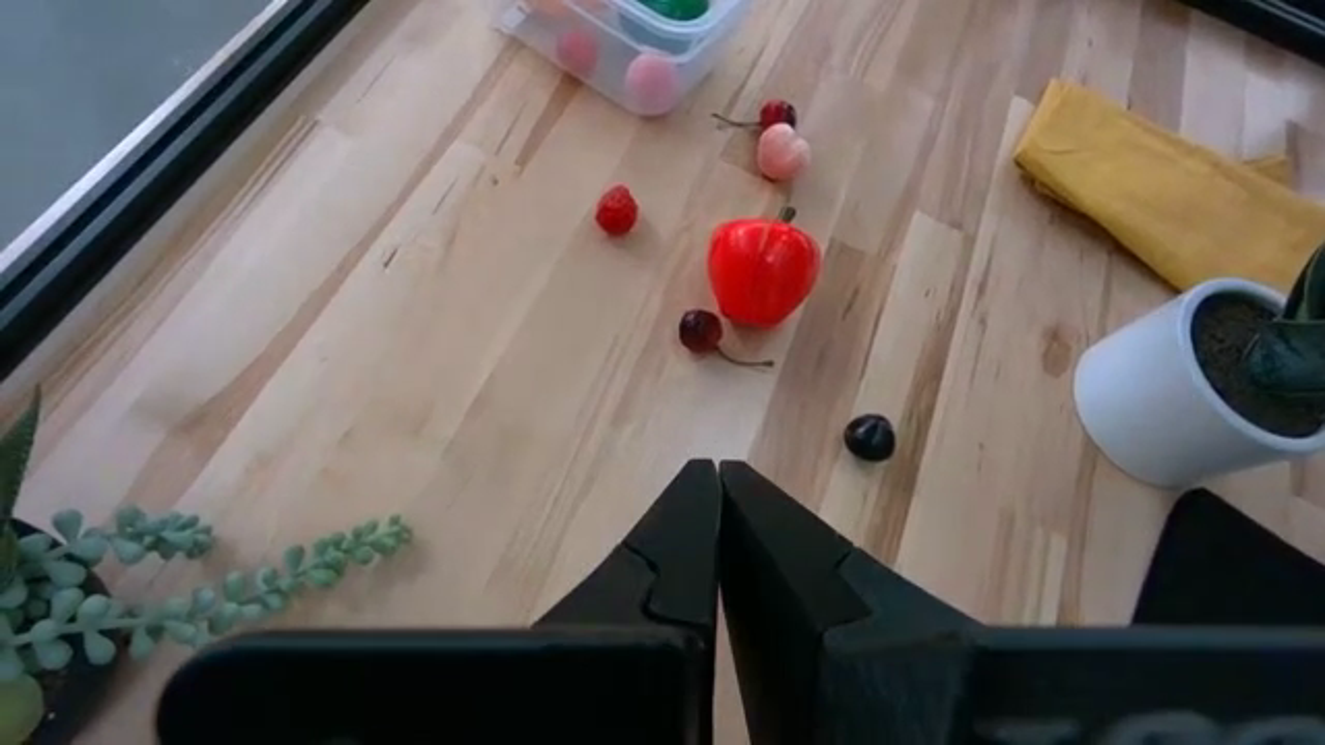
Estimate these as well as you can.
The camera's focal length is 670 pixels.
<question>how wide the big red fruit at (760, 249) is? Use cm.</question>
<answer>5.5cm</answer>
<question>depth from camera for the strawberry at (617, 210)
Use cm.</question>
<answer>36.2cm</answer>
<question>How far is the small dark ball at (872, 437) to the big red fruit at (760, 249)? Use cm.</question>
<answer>11.0cm</answer>
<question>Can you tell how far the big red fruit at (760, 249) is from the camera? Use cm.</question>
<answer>33.2cm</answer>
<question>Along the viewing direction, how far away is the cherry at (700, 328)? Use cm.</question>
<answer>34.4cm</answer>
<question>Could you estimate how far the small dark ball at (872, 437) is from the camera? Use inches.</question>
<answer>13.3in</answer>
